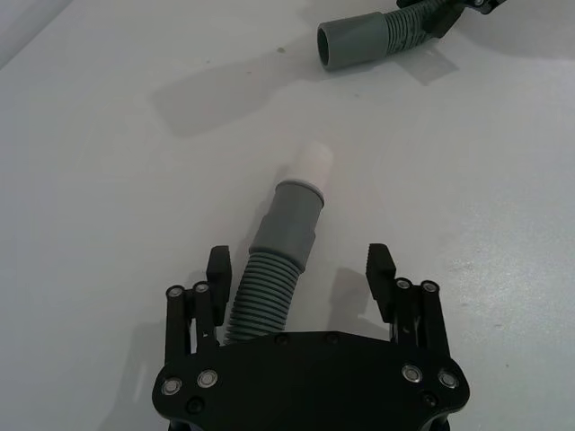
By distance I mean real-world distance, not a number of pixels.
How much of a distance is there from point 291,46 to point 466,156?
0.139 meters

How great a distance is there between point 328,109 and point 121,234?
14.2 centimetres

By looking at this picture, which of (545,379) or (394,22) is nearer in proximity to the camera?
(545,379)

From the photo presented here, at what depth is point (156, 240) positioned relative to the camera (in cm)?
18.3

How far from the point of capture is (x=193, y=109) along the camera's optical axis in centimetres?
21.7

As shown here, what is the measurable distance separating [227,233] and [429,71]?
0.591 feet

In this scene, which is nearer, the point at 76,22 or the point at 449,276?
the point at 449,276

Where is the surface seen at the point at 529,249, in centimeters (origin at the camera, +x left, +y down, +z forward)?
(-12.9, 1.7, 18.7)

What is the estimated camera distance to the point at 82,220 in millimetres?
188

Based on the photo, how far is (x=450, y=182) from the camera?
0.657 ft

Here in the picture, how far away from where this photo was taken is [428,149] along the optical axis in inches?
8.27

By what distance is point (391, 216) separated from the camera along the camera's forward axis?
18.8cm

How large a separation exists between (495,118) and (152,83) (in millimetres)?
223

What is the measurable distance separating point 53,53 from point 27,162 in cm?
8.6

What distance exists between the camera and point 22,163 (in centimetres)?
20.2

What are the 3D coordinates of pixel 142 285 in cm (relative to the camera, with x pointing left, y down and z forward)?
(7.2, 3.4, 17.5)

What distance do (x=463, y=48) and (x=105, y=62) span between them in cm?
25.6

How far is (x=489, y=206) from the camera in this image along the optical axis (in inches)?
7.71

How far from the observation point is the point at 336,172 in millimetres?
199

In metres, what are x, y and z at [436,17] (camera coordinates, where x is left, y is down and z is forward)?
(-0.101, -0.135, 0.237)
